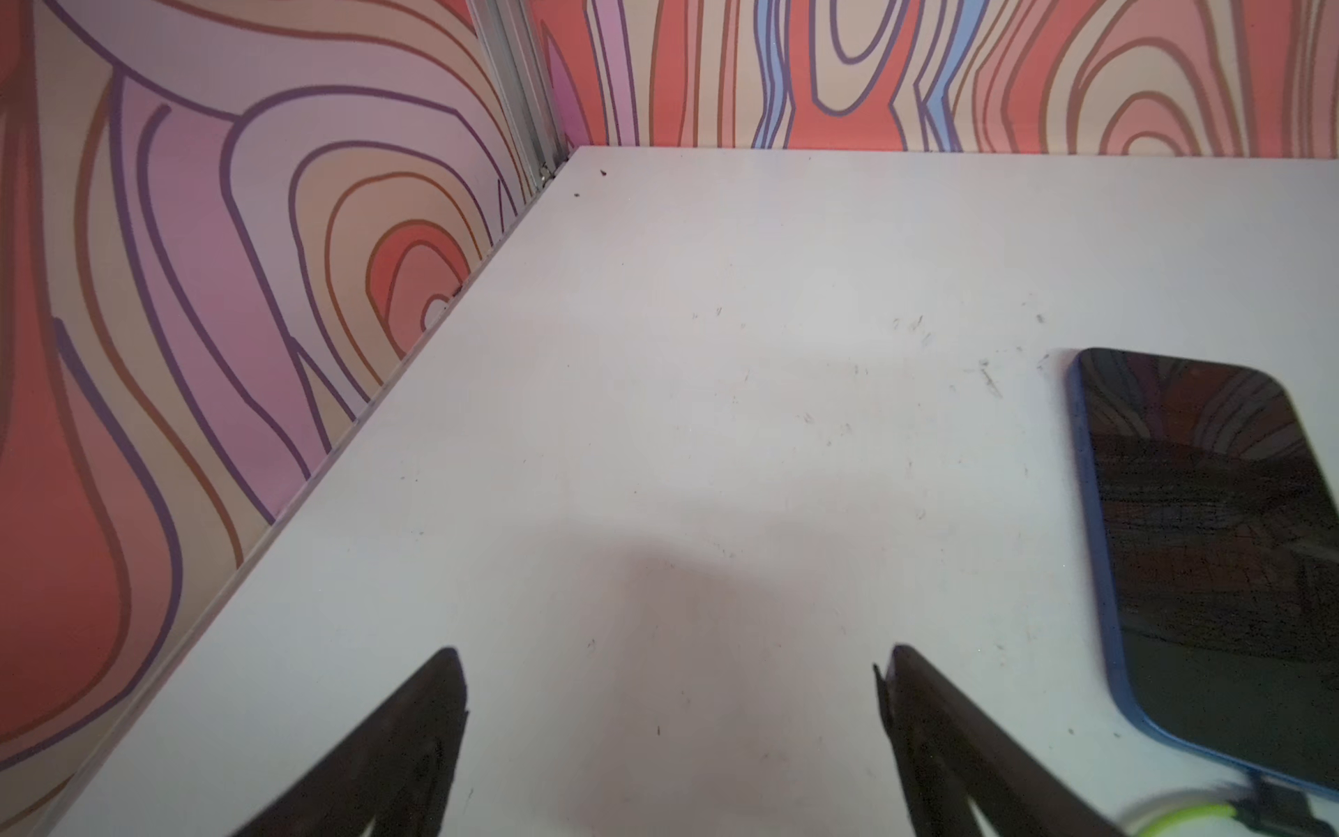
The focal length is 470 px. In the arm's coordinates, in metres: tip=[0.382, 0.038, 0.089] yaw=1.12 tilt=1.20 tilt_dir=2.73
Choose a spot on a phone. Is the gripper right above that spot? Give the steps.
Phone: pixel (1211, 515)
Spot straight below the gripper: (691, 742)
Gap right in the image ≈ 0.189 m
Gap up in the image ≈ 0.059 m
Image right, in the arm's axes = (cos(yaw), sin(yaw)) = (cos(1.12), sin(1.12)) = (0.436, 0.900)
Image up, in the arm's axes = (-sin(yaw), cos(yaw)) = (-0.900, 0.436)
Move = gap right × image right + gap up × image up = 0.189 × (0.436, 0.900) + 0.059 × (-0.900, 0.436) = (0.029, 0.196) m
Target = tip + move = (0.382, 0.038) + (0.029, 0.196) = (0.411, 0.234) m
Distance to move = √(0.029² + 0.196²) = 0.198 m
Lined up (within 0.02 m)? 0.198 ≥ 0.02, so no
